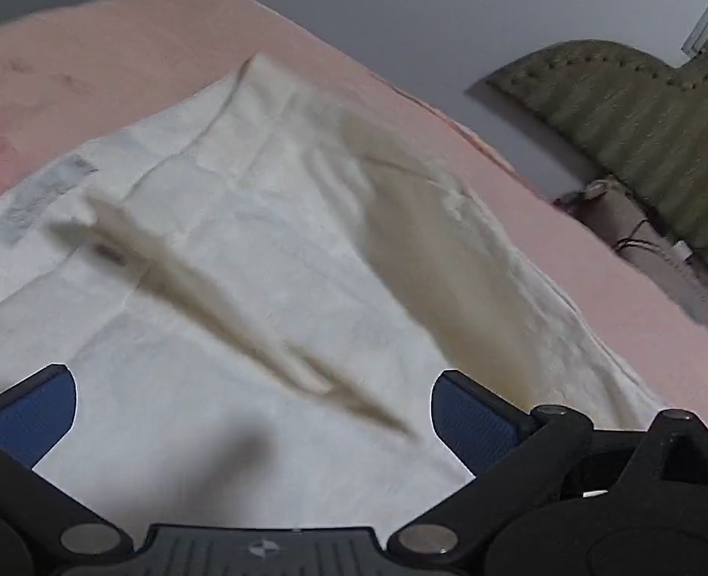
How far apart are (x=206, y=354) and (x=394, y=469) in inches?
3.58

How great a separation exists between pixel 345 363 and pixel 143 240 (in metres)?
0.102

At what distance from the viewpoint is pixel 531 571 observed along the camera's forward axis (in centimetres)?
5.9

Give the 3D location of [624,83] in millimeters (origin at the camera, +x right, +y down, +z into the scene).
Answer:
(677, -471, 1229)

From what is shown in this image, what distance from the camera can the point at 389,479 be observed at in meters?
0.227

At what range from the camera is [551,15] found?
1.205 metres

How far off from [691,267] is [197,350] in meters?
1.442

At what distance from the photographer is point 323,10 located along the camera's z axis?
129.7cm

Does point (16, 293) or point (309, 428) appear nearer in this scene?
point (16, 293)

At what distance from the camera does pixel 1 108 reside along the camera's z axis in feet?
0.767

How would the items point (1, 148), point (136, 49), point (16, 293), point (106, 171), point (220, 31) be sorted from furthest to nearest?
point (220, 31) → point (136, 49) → point (106, 171) → point (1, 148) → point (16, 293)

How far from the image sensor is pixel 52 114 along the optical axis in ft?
0.845

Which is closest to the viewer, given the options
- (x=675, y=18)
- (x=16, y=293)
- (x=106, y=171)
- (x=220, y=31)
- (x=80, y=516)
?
(x=80, y=516)

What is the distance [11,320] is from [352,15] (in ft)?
4.303

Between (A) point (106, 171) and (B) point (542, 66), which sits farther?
(B) point (542, 66)

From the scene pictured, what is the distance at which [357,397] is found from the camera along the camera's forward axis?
0.245 metres

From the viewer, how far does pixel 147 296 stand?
0.224 metres

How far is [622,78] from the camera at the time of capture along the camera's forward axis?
122.4 cm

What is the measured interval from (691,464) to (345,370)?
0.175 m

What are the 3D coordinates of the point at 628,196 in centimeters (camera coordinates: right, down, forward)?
(69.7, -21.1, 131.7)

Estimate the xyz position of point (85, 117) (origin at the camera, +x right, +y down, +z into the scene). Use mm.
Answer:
(-141, -90, 273)

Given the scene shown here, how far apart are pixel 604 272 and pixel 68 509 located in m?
0.670

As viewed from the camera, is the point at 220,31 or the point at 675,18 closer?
the point at 220,31
